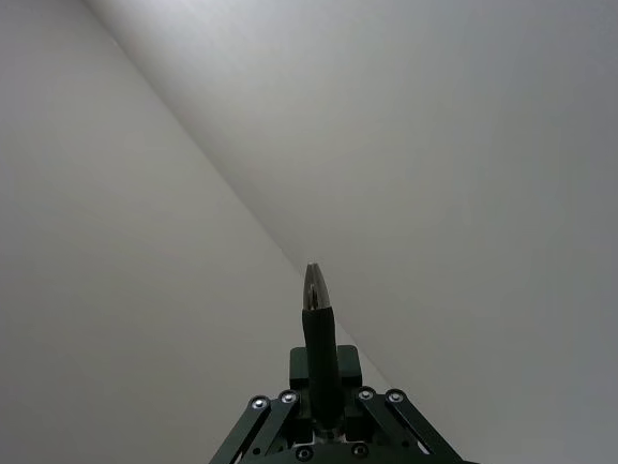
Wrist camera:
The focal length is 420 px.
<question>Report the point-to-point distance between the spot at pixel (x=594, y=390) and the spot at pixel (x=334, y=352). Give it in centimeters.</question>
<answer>~37.8 cm</answer>
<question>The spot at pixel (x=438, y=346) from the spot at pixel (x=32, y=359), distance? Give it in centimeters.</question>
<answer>~61.9 cm</answer>
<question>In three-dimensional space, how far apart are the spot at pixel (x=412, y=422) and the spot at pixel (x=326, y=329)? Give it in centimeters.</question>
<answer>~4.1 cm</answer>
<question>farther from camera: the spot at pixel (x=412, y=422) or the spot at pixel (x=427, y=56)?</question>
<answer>the spot at pixel (x=427, y=56)</answer>
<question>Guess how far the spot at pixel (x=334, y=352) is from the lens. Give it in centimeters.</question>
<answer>~14.9 cm</answer>
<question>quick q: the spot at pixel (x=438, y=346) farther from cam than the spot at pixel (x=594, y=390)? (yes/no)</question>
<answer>yes</answer>
